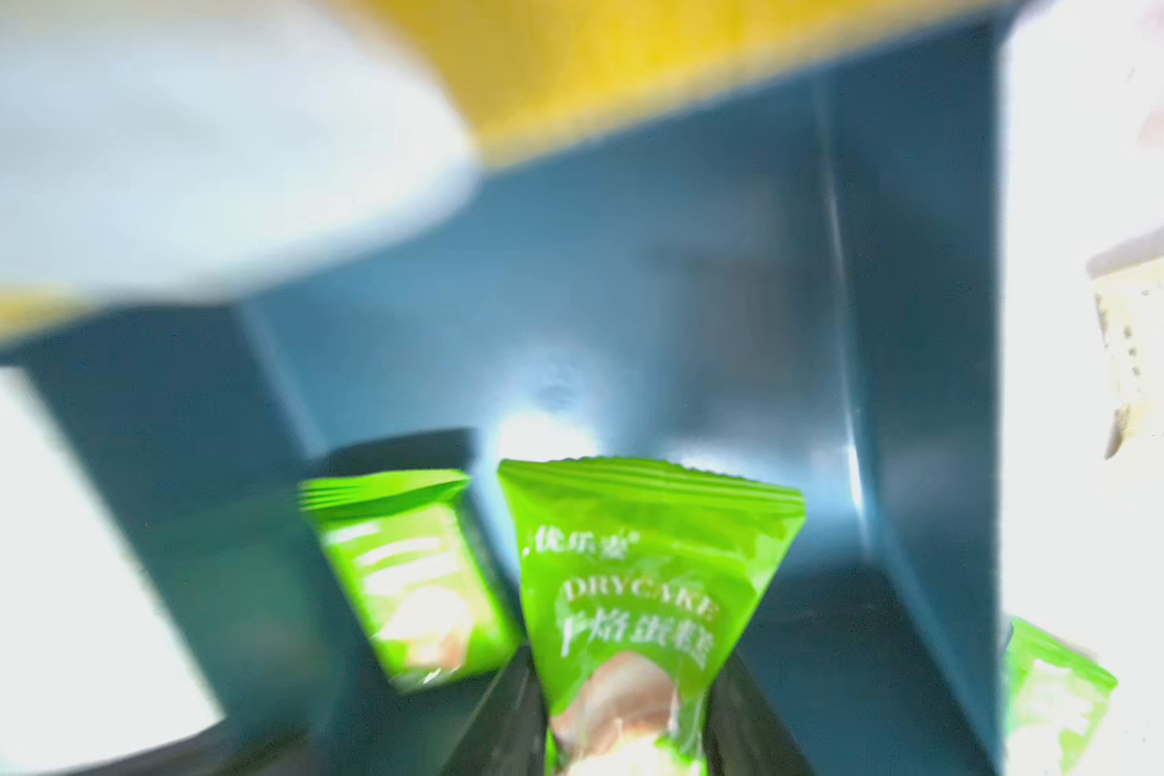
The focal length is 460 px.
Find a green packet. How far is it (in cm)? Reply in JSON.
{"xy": [423, 597], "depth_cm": 16.0}
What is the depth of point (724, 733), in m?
0.070
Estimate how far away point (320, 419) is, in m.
0.160
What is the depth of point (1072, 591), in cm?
21.6
